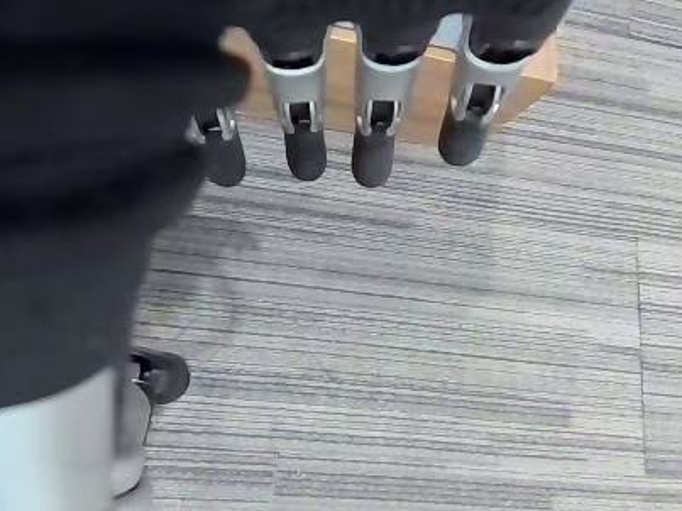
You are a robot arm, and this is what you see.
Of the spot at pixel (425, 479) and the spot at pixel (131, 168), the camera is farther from the spot at pixel (425, 479).
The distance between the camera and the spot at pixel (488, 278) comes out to 72.1 centimetres.
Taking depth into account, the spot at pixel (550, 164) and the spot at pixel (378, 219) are 27.4 centimetres apart.
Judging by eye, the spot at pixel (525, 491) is 67.4 centimetres from the camera.
